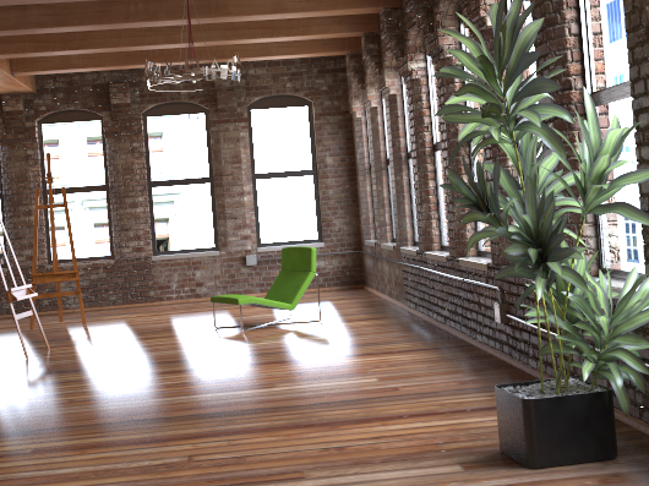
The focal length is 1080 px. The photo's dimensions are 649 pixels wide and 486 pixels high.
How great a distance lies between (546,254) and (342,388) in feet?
9.28

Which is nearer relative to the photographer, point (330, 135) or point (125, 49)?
point (125, 49)

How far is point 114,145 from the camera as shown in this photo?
1519 cm

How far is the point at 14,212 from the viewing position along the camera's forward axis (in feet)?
49.4

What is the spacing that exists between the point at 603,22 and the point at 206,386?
3.73m

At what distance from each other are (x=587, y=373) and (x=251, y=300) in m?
6.56

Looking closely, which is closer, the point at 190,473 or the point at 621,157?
the point at 190,473

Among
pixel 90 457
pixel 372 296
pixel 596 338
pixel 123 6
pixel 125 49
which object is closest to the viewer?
pixel 596 338

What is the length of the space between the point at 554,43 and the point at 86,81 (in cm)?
1001

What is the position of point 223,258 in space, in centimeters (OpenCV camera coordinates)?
(-143, 22, 1538)

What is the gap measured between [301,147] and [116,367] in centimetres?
711

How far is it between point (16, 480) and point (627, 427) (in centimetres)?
302

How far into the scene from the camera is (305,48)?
13.5m

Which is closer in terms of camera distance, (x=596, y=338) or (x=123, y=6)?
(x=596, y=338)

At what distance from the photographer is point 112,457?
5.68 m

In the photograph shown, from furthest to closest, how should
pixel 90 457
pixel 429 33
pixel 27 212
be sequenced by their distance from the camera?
pixel 27 212 > pixel 429 33 > pixel 90 457

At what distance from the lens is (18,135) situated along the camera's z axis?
15.0m

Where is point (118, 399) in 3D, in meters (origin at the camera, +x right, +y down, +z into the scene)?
(-1.41, 1.07, 7.48)

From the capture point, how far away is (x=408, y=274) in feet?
38.6

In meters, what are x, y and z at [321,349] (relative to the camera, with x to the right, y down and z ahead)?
(-0.03, 0.90, 9.25)

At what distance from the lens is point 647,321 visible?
4.80m

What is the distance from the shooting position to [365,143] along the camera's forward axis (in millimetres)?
15004

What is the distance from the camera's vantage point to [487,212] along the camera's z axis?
493 centimetres
